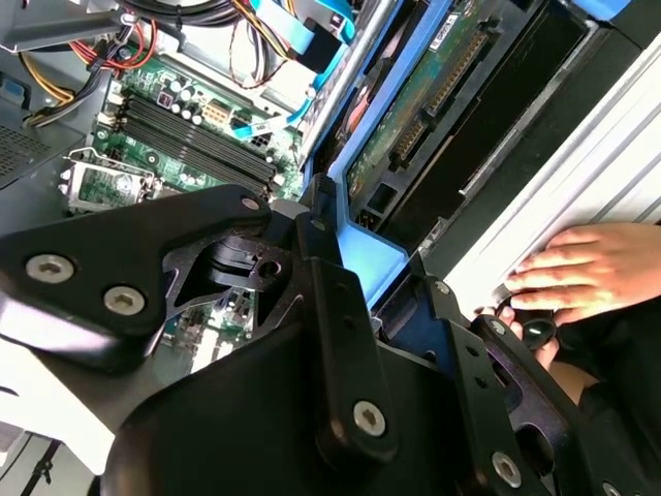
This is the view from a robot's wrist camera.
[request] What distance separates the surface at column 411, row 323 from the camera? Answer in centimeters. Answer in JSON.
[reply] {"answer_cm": 11.8}
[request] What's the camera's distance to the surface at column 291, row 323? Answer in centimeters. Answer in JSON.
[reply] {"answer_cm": 8.6}
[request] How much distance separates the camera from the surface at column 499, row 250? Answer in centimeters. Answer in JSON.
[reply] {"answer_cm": 43.1}
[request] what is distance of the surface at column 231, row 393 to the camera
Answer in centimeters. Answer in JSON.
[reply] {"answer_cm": 6.4}
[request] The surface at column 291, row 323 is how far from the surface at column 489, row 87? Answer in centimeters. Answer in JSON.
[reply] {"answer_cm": 9.1}
